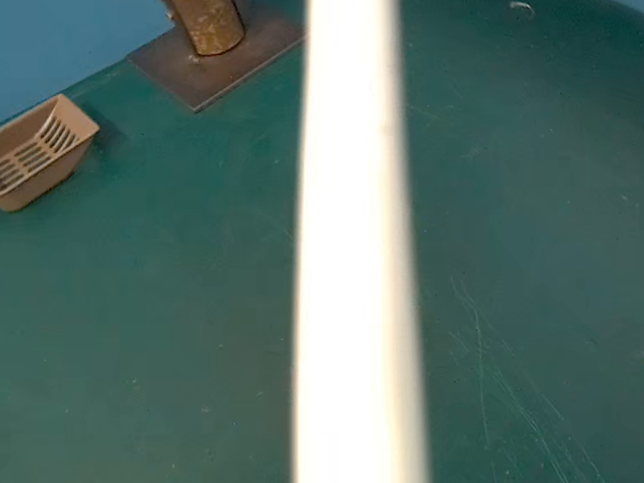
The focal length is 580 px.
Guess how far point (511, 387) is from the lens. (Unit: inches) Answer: 12.5
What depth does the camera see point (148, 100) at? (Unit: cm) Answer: 60.9
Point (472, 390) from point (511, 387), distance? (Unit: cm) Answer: 2.3
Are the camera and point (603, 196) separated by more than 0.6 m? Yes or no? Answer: No.
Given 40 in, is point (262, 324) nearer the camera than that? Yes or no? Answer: Yes.
